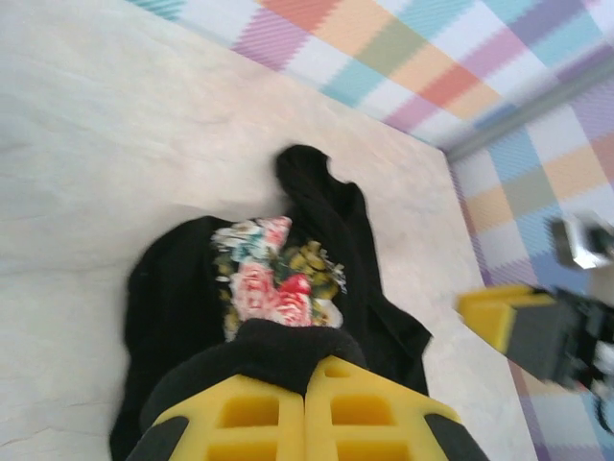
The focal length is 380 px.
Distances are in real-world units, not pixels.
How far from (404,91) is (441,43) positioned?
0.11 m

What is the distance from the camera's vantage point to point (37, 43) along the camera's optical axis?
0.37m

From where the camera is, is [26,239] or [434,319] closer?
[26,239]

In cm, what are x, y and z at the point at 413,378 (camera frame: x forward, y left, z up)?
(50.4, -15.1, -19.8)

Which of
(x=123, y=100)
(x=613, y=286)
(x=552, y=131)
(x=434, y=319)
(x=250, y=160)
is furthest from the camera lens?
(x=552, y=131)

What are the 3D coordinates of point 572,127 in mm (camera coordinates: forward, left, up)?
(744, -540, 208)

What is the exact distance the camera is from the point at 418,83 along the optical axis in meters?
0.68

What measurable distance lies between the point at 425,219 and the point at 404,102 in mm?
230

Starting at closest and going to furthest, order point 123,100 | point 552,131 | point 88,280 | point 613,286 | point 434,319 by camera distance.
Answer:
point 613,286 → point 88,280 → point 123,100 → point 434,319 → point 552,131

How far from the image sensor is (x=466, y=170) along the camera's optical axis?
2.974ft

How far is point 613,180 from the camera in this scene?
0.68 m

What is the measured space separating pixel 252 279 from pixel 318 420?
0.29 metres

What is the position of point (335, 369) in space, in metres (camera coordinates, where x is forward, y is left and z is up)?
(0.081, -0.007, -0.029)

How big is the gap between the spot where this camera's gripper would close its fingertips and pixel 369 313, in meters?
0.42

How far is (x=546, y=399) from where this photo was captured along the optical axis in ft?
2.36

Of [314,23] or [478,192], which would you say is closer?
[314,23]

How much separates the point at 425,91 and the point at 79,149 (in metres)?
0.60

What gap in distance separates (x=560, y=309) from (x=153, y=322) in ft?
1.00

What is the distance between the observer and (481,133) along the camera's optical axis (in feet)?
2.80

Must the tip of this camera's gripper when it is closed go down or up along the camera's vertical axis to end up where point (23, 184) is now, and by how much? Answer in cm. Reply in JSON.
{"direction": "up", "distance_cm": 7.5}

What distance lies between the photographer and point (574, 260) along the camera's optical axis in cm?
27.7

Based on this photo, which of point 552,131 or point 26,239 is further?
point 552,131

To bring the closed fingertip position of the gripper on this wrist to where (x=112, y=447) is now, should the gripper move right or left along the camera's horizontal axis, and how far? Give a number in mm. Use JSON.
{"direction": "left", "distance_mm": 145}

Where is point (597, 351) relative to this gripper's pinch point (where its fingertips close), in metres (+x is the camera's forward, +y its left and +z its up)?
(0.159, -0.199, -0.045)

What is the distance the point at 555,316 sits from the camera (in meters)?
0.25

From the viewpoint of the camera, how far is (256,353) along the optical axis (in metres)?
0.08

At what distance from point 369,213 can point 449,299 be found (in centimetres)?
22.0
